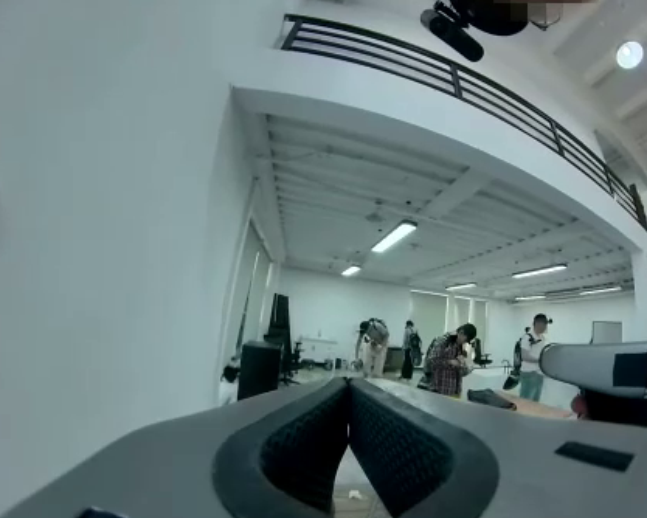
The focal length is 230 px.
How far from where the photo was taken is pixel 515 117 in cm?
170.0

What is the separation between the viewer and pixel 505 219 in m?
2.490

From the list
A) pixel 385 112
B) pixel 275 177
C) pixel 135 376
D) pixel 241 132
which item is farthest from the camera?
pixel 275 177

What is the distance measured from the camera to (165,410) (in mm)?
982

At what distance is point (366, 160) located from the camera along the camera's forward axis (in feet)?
6.637

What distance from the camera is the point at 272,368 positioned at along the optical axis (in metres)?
2.157

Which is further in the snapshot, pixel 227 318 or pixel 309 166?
pixel 309 166

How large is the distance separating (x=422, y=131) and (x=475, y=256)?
3.344 meters

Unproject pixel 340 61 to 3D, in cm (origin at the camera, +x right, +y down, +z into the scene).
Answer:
(8.7, -129.3, 127.5)

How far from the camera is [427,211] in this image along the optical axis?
257.7 centimetres

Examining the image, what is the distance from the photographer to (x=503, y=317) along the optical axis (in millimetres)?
5244

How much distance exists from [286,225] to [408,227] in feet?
6.738

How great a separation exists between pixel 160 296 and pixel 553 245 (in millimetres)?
4618

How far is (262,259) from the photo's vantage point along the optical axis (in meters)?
4.467

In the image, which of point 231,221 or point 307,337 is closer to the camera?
point 231,221

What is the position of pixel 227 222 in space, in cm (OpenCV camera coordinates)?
(-73.1, -27.8, 172.8)

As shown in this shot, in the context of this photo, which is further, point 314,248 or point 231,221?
point 314,248

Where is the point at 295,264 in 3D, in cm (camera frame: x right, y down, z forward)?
(-68.4, 13.1, 571.0)

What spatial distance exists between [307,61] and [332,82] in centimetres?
25.0

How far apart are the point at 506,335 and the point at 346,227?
18.059 ft

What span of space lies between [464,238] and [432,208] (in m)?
1.155

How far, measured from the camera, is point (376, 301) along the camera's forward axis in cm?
576.1

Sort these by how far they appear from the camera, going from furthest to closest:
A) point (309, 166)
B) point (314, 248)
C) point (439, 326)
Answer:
point (439, 326) → point (314, 248) → point (309, 166)
